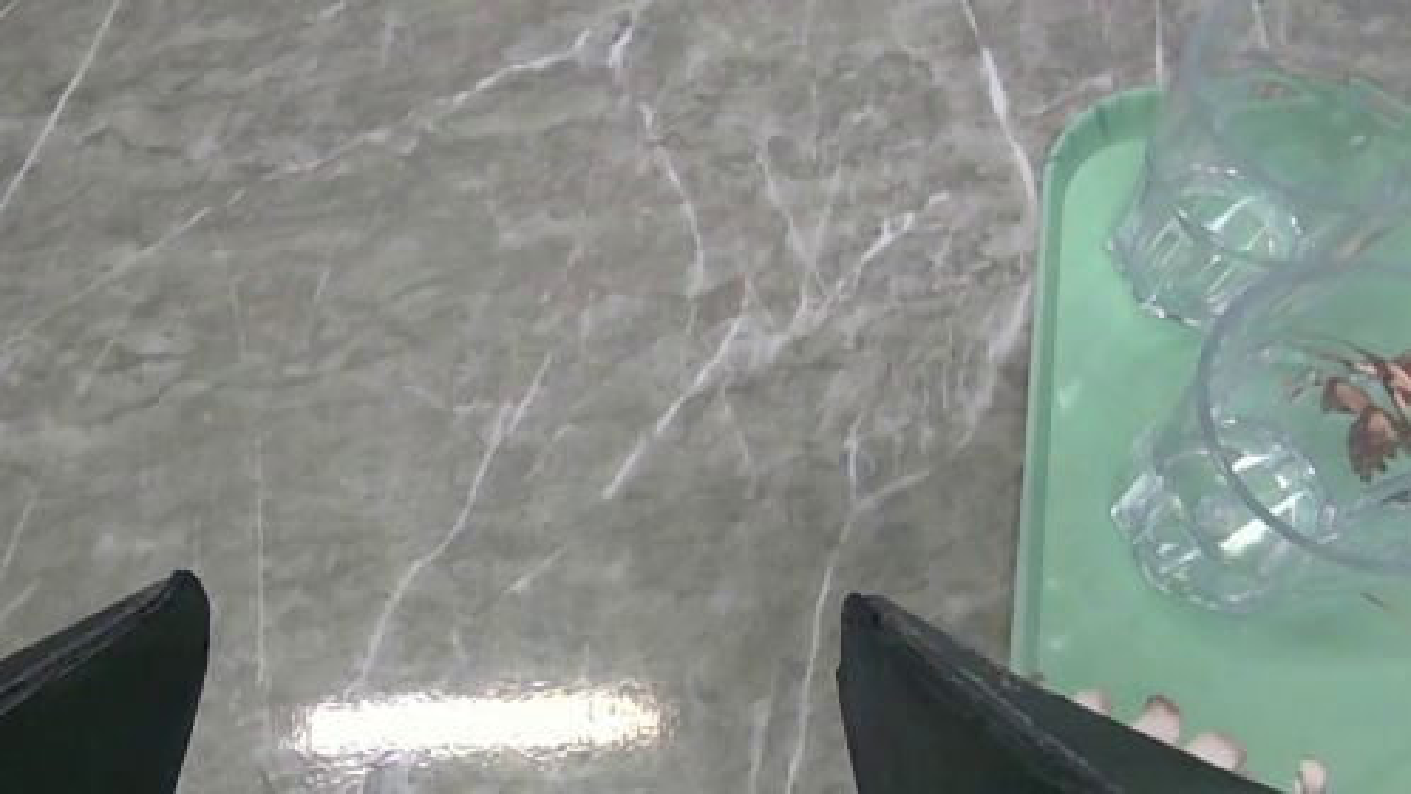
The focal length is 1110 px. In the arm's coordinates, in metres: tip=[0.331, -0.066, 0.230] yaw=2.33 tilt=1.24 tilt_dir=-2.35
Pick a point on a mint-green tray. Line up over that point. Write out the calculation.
Mint-green tray: at (1338, 687)
Where the gripper would land: (599, 778)
Error right in the image ≈ 0.226 m
Error up in the image ≈ 0.026 m
Image right, in the arm's axes = (cos(yaw), sin(yaw)) = (cos(2.33), sin(2.33)) = (-0.688, 0.725)
Image up, in the arm's axes = (-sin(yaw), cos(yaw)) = (-0.725, -0.688)
Move = error right × image right + error up × image up = 0.226 × (-0.688, 0.725) + 0.026 × (-0.725, -0.688) = (-0.174, 0.146) m
Goal = tip + move = (0.331, -0.066) + (-0.174, 0.146) = (0.157, 0.080) m
Length of the move = √((-0.174)² + 0.146²) = 0.227 m
Lined up to begin with (within 0.02 m)? 0.227 ≥ 0.02, so no
